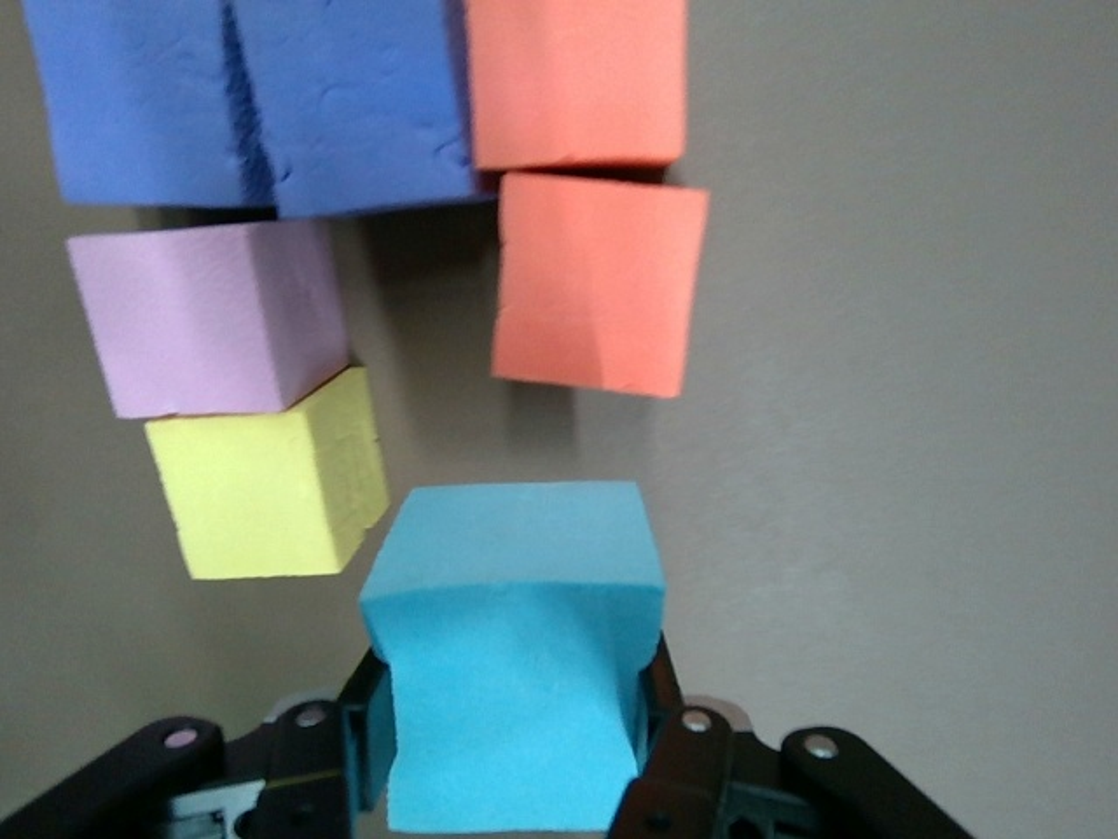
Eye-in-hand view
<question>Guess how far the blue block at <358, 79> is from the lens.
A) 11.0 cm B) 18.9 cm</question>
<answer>B) 18.9 cm</answer>
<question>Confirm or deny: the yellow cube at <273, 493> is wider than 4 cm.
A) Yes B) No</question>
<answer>A) Yes</answer>
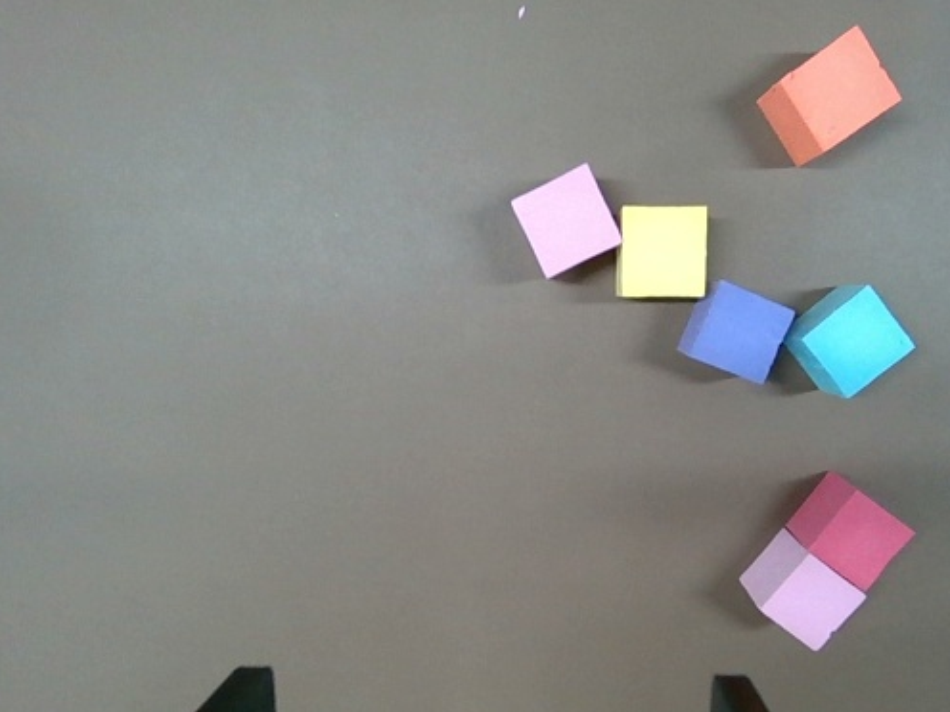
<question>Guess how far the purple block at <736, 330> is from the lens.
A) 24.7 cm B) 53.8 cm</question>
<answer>B) 53.8 cm</answer>
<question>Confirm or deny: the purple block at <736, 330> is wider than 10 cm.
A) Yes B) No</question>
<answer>B) No</answer>
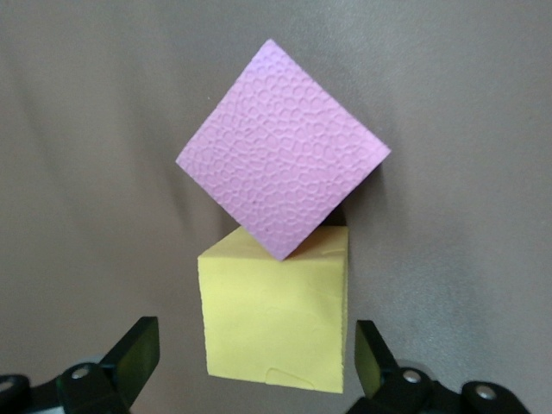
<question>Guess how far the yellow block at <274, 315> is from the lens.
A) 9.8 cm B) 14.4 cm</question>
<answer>B) 14.4 cm</answer>
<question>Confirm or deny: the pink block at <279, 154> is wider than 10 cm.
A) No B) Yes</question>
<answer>A) No</answer>
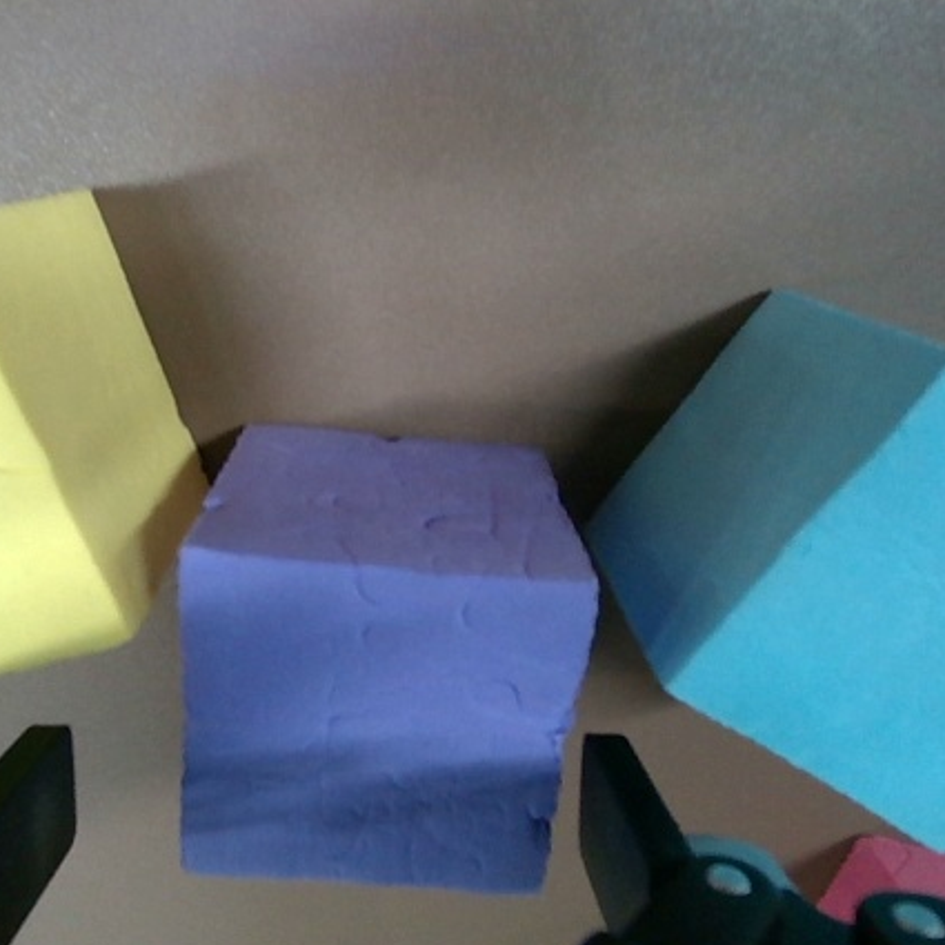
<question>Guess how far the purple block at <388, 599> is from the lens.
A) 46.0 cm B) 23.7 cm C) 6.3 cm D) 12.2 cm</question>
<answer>D) 12.2 cm</answer>
